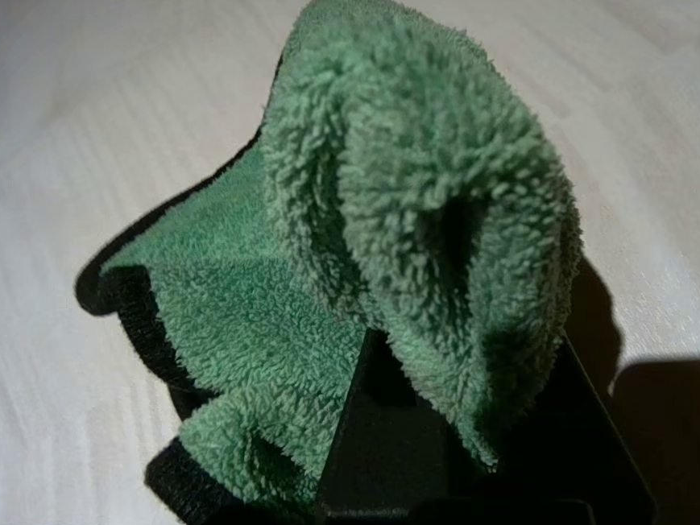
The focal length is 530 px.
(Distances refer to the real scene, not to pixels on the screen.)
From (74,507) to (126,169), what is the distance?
0.119 meters

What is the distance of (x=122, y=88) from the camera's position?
0.230 meters

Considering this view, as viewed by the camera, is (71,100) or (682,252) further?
(71,100)

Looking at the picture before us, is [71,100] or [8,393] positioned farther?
[71,100]

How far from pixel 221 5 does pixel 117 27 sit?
0.177 ft

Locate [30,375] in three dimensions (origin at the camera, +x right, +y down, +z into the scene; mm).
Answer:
(-111, 40, 195)

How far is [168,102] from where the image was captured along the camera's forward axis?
0.710ft

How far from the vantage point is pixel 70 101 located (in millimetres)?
240

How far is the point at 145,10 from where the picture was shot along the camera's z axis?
242 mm

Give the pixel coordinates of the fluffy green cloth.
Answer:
[391, 175]

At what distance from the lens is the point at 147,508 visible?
6.39 inches

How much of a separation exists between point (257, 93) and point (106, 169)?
0.222 ft

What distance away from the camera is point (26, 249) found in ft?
0.716

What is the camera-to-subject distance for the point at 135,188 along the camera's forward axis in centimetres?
20.8

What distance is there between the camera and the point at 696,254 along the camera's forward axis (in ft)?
0.424

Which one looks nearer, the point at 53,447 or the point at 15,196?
the point at 53,447

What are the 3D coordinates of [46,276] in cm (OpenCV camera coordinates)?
(-11.3, 0.5, 20.9)

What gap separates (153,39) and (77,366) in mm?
138
